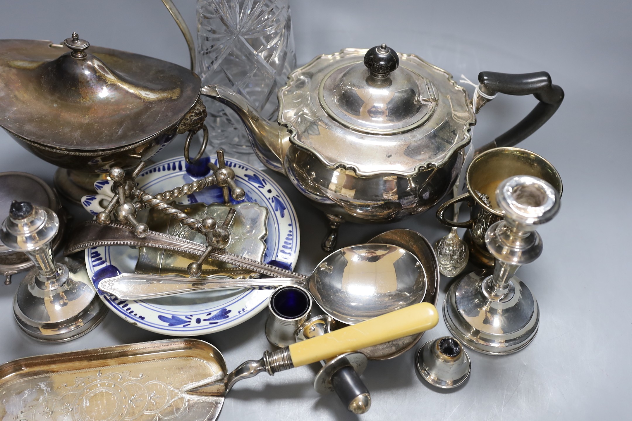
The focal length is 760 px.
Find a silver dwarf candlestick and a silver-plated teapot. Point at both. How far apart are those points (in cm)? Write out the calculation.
Silver dwarf candlestick: pixel (502, 290), depth: about 51.4 cm
Silver-plated teapot: pixel (378, 130), depth: about 48.8 cm
Gap across the image: about 13.7 cm
Depth gap = 51.4 - 48.8 = 2.6 cm
Total distance = sqrt(gap across the image^2 + depth gap^2) = sqrt(13.7^2 + 2.6^2) = 13.9 cm
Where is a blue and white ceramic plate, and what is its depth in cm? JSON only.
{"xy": [206, 302], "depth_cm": 51.6}
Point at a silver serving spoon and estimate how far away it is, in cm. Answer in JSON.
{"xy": [328, 284], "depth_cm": 52.3}
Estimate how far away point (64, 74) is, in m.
0.521
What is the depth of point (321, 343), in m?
0.470
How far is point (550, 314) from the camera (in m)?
0.547
